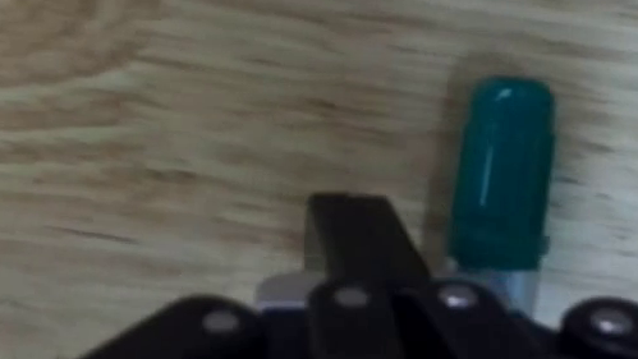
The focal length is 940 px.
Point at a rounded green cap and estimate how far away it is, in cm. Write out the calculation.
Location: (508, 146)
Opposite edges: (495, 268), (509, 77)
Size in the image = sqrt((509 - 495)**2 + (268 - 77)**2) = 192 px
True size ~ 3.5 cm
Distance from the camera = focal length * true size / size in the image = 940 * 3.5 / 192 = 17.1 cm
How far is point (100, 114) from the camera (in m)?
0.18
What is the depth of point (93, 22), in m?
0.18
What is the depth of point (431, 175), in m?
0.18
